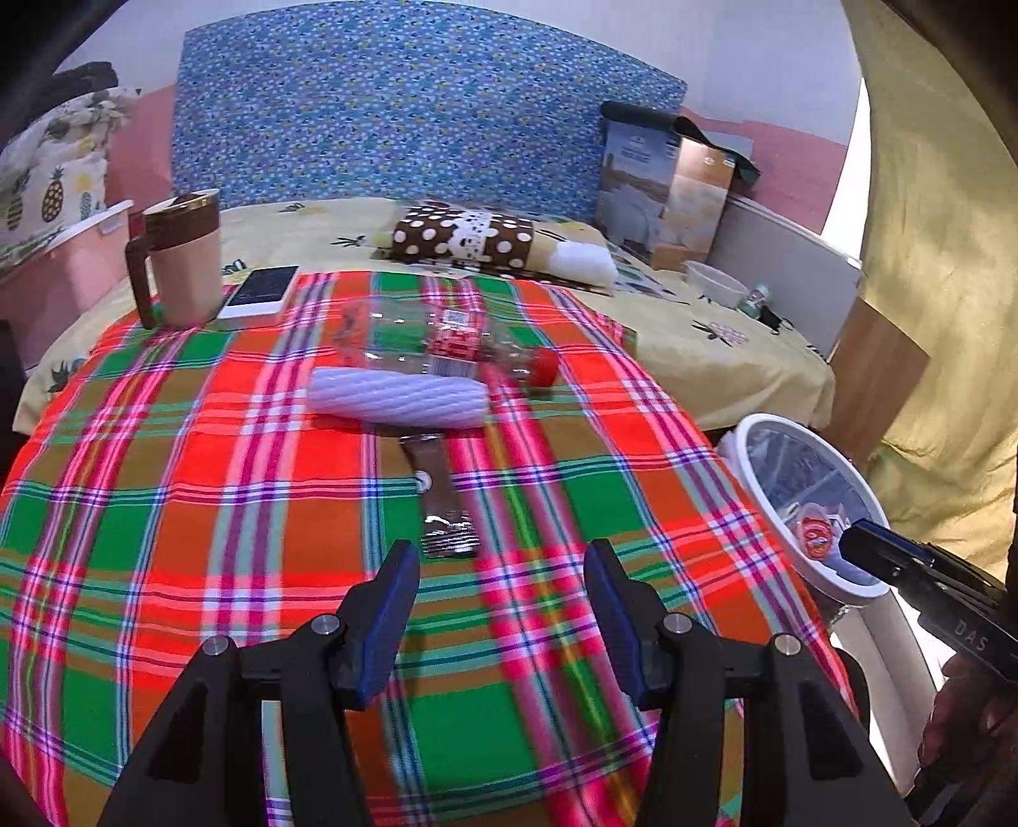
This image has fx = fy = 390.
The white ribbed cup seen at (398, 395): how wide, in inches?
roughly 1.3 inches

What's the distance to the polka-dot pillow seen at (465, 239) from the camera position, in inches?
The depth is 27.3 inches.

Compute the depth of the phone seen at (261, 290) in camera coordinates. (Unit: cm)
The depth is 33.8 centimeters.

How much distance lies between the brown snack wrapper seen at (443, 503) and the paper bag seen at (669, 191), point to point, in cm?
My estimate is 124.2 centimeters.

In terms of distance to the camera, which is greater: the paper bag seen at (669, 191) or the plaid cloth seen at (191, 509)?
the paper bag

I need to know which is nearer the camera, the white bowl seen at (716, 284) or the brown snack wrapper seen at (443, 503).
The brown snack wrapper is the nearer one.

